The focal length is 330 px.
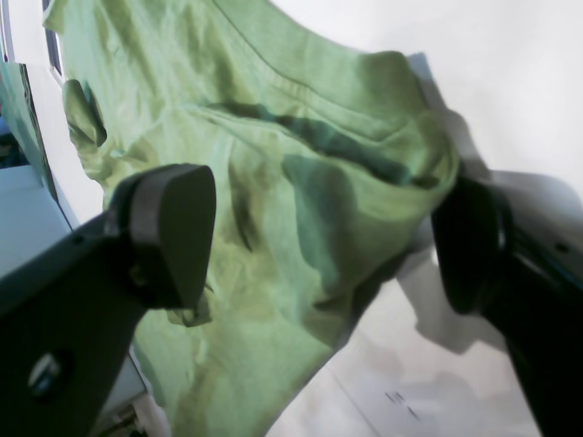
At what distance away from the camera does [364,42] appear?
10.3cm

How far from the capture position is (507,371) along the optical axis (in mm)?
101

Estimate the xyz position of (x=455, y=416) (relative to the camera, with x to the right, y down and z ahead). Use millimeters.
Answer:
(63, 76, 121)

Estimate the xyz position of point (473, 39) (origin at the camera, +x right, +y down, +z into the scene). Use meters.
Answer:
(0.046, -0.046, 0.081)

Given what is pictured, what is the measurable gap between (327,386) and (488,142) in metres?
0.145

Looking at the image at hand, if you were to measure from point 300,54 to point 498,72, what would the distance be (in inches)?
2.23

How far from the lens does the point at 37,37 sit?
39.7 cm

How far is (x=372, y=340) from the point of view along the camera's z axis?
0.470 feet

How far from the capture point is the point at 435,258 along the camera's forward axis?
106mm

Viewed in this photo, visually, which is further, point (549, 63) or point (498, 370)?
point (498, 370)

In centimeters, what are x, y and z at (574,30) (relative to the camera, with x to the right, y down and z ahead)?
(6.1, -4.1, 6.6)

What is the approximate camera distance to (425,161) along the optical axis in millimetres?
80

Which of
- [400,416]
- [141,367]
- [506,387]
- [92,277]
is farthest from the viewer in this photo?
[141,367]

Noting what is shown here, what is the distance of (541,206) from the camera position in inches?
3.17

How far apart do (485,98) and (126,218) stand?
0.092 m

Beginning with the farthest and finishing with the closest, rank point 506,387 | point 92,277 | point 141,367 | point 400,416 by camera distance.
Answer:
point 141,367 > point 400,416 > point 506,387 > point 92,277

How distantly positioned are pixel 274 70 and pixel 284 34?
0.037 ft

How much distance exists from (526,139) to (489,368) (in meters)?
0.075

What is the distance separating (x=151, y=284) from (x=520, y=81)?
0.099 meters

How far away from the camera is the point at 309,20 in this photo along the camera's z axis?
0.376 ft

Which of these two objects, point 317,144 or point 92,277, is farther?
point 317,144

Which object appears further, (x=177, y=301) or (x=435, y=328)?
(x=435, y=328)

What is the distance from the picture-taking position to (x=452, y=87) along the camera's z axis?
8.8 cm
